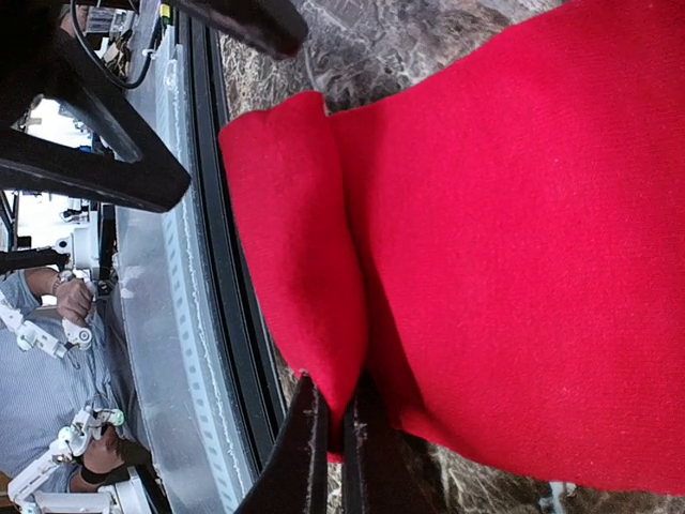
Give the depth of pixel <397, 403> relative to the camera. 78 millimeters
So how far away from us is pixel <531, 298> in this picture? 54 millimeters
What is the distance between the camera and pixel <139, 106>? 357 millimeters
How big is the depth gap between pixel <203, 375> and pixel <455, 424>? 129 millimeters
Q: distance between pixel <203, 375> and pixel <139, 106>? 325 millimeters
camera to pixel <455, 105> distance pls 63 millimeters
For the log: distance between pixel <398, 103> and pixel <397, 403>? 67 millimeters
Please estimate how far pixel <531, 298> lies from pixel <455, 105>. 38 millimeters
